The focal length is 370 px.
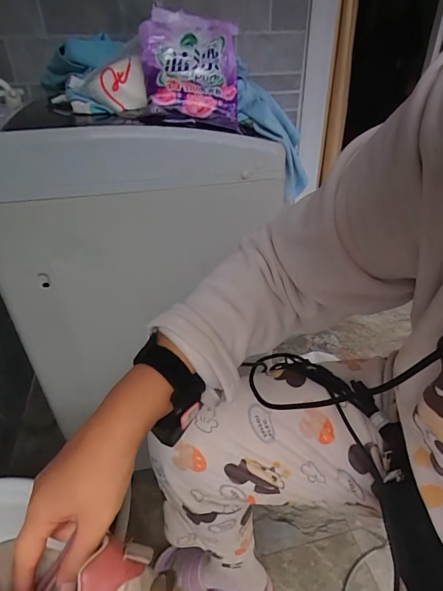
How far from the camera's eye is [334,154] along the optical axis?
1327mm

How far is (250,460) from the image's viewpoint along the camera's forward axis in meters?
0.472

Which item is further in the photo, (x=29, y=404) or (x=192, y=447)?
(x=29, y=404)

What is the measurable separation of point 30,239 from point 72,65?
0.303 m

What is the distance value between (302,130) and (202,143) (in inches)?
24.99

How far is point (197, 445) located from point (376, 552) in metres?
0.657

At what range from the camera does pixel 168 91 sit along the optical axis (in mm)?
538

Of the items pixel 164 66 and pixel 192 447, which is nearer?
pixel 192 447

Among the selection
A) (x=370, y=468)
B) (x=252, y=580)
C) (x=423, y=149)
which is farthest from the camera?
(x=252, y=580)

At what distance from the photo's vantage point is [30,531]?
27.3 centimetres

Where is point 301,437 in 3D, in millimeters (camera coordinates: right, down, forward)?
(103, 182, 468)

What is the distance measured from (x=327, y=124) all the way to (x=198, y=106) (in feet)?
2.623

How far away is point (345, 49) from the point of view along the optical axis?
111.1cm

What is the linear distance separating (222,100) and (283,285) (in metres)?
0.358

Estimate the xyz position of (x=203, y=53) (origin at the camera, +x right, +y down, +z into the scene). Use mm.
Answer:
(-27, -358, 548)

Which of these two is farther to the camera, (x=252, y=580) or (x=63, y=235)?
(x=252, y=580)

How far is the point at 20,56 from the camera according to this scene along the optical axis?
2.882 ft

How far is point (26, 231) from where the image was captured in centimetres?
55.6

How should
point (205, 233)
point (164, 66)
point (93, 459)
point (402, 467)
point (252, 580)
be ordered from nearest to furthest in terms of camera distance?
point (93, 459)
point (402, 467)
point (164, 66)
point (205, 233)
point (252, 580)

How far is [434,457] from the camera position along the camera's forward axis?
0.319 meters

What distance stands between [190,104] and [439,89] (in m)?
0.415

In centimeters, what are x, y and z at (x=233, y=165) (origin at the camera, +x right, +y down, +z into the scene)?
(1.9, -20.1, 57.4)

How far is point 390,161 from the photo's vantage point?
244 mm
